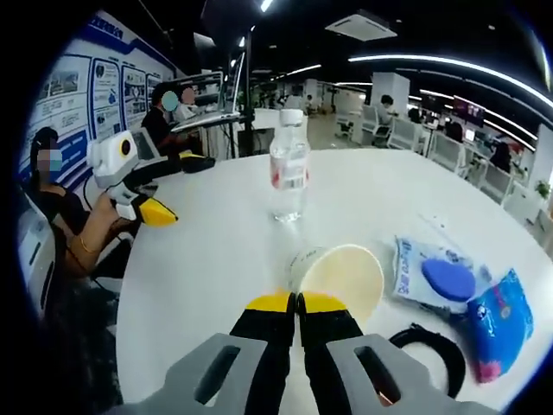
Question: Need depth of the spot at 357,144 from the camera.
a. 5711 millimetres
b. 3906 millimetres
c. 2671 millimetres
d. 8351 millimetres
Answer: b

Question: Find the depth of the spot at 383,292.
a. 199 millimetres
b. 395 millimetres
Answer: a

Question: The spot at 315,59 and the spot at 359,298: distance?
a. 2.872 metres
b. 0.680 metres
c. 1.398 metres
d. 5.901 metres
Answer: d

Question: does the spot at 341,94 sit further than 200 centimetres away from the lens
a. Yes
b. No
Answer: a

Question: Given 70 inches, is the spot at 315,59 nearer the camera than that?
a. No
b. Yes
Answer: a

